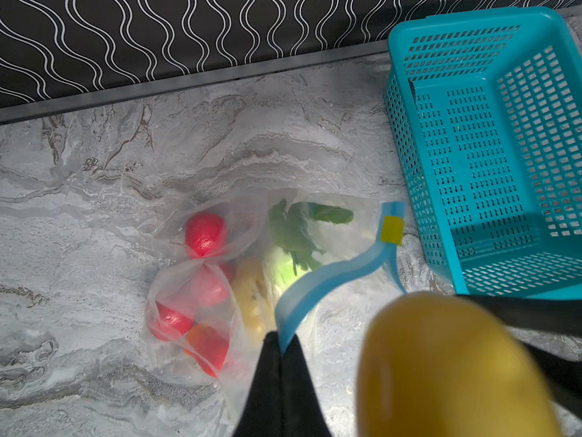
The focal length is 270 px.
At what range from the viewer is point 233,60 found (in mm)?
437

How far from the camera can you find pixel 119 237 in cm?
37.4

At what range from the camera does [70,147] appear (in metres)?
0.383

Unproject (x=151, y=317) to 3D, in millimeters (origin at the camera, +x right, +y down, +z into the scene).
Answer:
(-181, 118, 351)

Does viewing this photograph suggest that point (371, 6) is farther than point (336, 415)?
Yes

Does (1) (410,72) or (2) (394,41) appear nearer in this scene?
(2) (394,41)

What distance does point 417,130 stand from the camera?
32.1 cm

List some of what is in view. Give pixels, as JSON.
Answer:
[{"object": "light-blue zipper", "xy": [326, 274]}, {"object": "green vegetable", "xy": [298, 224]}, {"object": "potato", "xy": [251, 291]}, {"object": "yellow slider", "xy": [392, 229]}]

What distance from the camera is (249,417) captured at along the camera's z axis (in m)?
0.065

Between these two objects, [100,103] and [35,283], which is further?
[100,103]

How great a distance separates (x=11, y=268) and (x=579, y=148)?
787 millimetres

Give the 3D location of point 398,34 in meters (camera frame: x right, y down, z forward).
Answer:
(0.140, -0.225, 0.336)

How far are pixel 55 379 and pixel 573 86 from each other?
0.773 metres

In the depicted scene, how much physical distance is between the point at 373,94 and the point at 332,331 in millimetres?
355

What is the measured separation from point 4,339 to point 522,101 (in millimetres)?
802

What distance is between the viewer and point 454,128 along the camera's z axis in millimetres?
442

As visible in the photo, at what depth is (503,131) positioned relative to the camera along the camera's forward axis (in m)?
0.448

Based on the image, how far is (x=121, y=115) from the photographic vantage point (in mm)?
395
